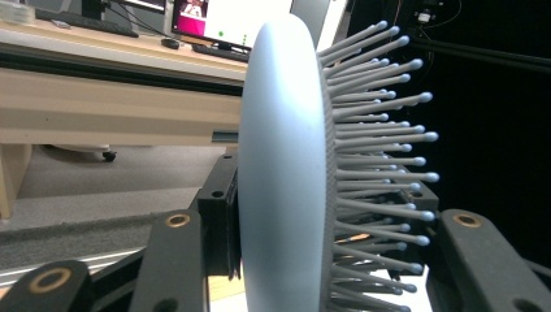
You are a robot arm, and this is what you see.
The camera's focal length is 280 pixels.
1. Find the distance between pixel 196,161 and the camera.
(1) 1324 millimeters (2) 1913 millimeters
2
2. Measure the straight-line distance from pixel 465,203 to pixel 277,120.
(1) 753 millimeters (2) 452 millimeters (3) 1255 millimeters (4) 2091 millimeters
3
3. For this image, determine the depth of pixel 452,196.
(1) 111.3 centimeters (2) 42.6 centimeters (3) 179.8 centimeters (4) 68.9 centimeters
1
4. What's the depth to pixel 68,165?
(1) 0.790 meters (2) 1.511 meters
2
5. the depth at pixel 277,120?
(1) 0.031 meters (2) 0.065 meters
2
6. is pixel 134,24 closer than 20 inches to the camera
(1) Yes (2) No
2
